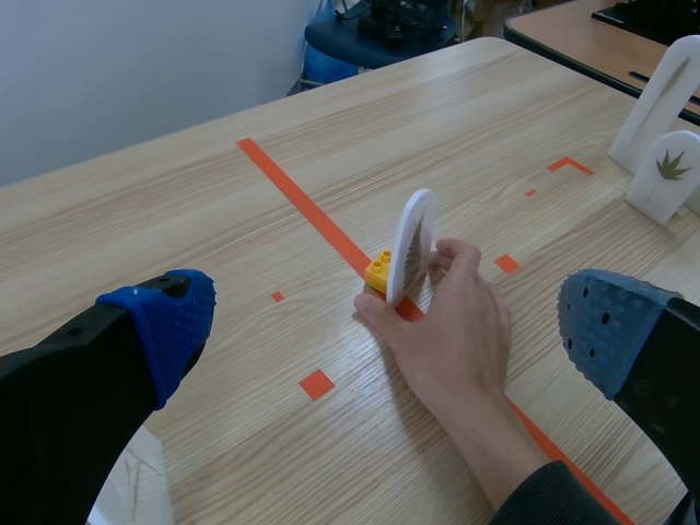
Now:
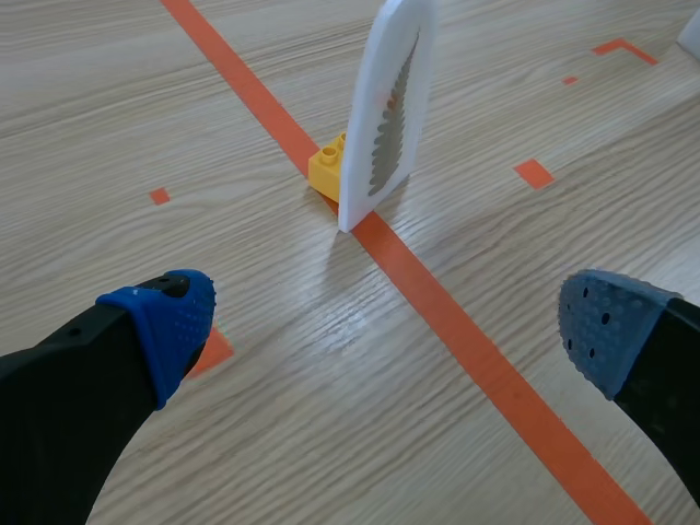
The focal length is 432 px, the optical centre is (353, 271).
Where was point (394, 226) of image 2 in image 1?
[419, 305]
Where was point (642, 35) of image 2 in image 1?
[583, 152]
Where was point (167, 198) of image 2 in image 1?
[282, 297]
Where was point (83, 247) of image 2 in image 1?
[241, 329]
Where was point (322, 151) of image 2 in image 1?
[372, 264]
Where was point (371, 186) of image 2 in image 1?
[404, 284]
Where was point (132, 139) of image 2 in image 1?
[255, 260]
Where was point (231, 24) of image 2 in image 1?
[301, 174]
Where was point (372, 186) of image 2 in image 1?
[405, 284]
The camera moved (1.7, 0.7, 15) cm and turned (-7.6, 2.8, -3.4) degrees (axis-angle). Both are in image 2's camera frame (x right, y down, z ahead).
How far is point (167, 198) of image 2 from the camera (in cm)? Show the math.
Same point in image 1: (282, 297)
Lens distortion: small
Without the rotation = (282, 297) rotated by (7.6, -2.8, 3.4) degrees = (260, 235)
Disparity in x = 260 − 167 = 93 px
Pixels from centre = 260 − 353 = -93 px
Depth = (focal length × move right − pixels from centre × move ahead) / disparity = (432 × 1.7 − (-93) × 15) / 93 = (734.4 − (-1395)) / 93 = 2129.4 / 93 = 22.9 cm
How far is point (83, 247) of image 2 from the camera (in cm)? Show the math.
Same point in image 1: (241, 329)
Lens distortion: small
Without the rotation = (241, 329) rotated by (7.6, -2.8, 3.4) degrees = (218, 264)
Disparity in x = 218 − 83 = 135 px
Pixels from centre = 218 − 353 = -135 px
Depth = (focal length × move right − pixels from centre × move ahead) / disparity = (432 × 1.7 − (-135) × 15) / 135 = (734.4 − (-2025)) / 135 = 2759.4 / 135 = 20.4 cm
